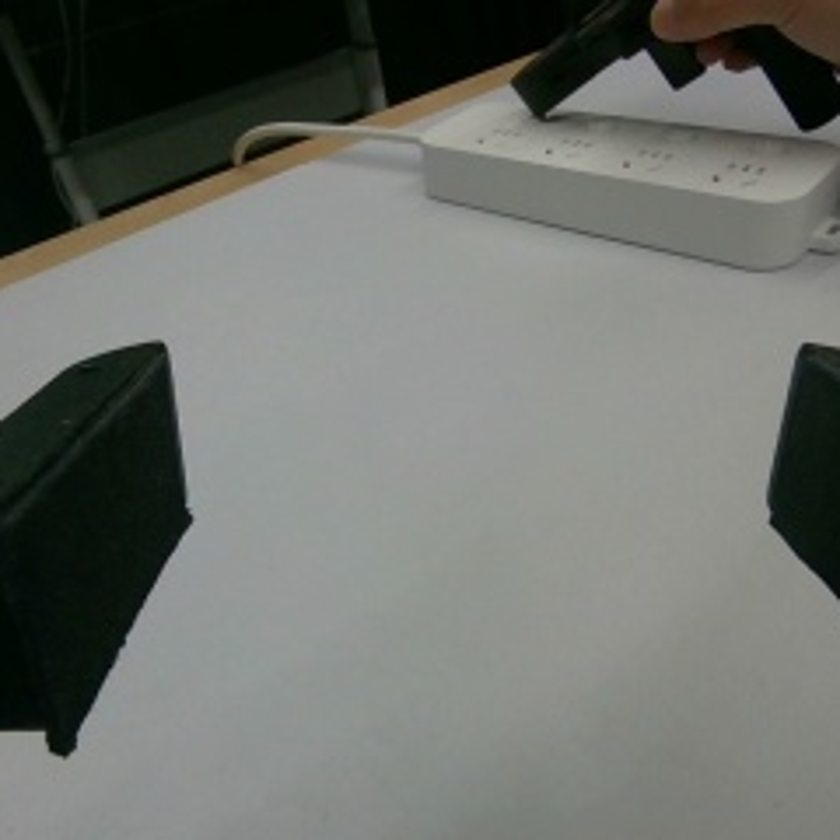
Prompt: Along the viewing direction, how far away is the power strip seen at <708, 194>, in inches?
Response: 12.3 in

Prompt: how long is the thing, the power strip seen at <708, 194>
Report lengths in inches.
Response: 7.9 in

